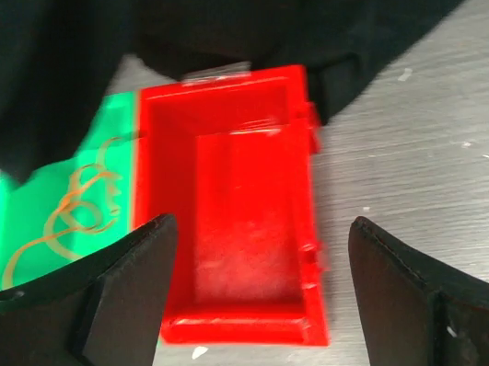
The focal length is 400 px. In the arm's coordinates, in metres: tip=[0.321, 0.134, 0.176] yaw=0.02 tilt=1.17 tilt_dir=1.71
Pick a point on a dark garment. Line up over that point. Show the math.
Dark garment: pixel (13, 27)
Where the gripper would land: (303, 247)
Offset right in the picture ≈ -0.049 m
Offset up in the picture ≈ 0.047 m
Picture right, in the arm's axes = (cos(yaw), sin(yaw)) = (cos(0.02), sin(0.02)) = (1.000, 0.020)
Picture up, in the arm's axes = (-sin(yaw), cos(yaw)) = (-0.020, 1.000)
Move = offset right × picture right + offset up × picture up = -0.049 × (1.000, 0.020) + 0.047 × (-0.020, 1.000) = (-0.050, 0.046) m
New position = tip + move = (0.321, 0.134) + (-0.050, 0.046) = (0.271, 0.180) m
Length of the move = √((-0.050)² + 0.046²) = 0.068 m
Lined up to begin with (within 0.02 m)? 0.068 ≥ 0.02, so no
